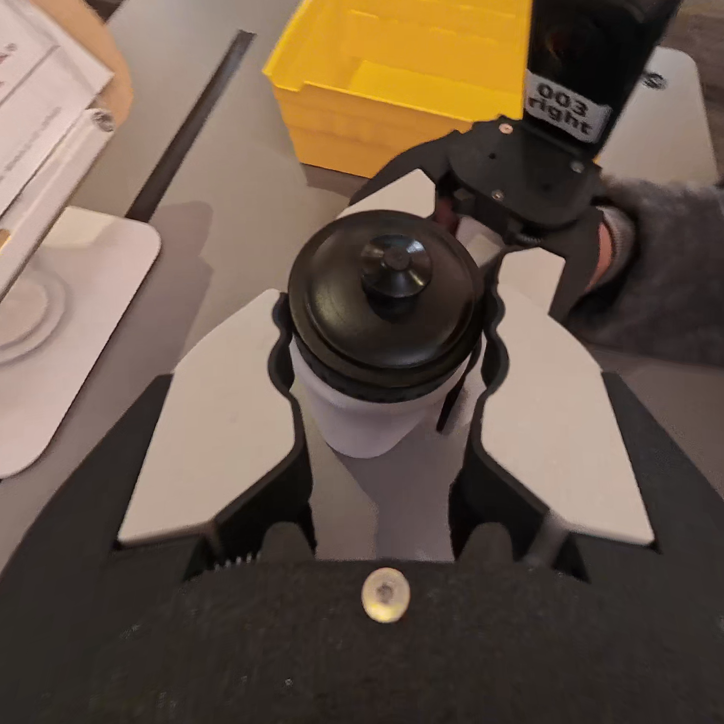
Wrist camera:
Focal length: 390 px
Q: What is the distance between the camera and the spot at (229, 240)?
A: Around 37.4 cm
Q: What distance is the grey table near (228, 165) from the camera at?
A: Around 40.3 cm
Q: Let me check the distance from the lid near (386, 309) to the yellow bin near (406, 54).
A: Around 47.7 cm
